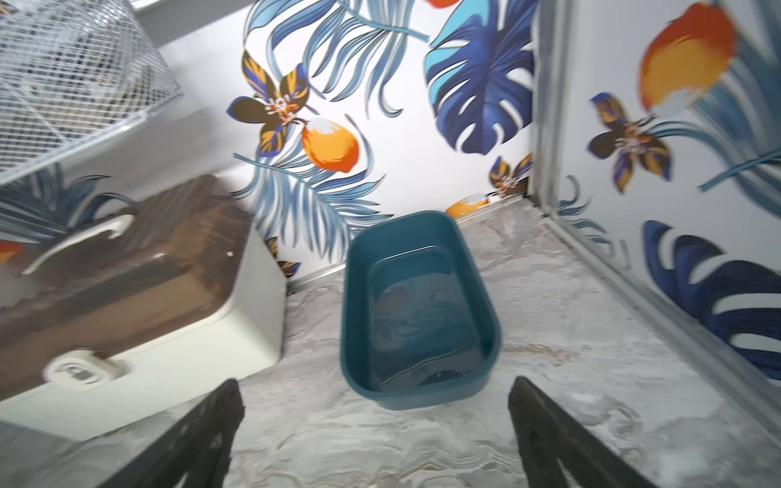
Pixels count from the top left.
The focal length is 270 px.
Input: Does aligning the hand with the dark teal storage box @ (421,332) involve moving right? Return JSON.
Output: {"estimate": true}
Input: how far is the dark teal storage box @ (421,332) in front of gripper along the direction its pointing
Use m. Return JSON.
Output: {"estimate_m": 0.204}
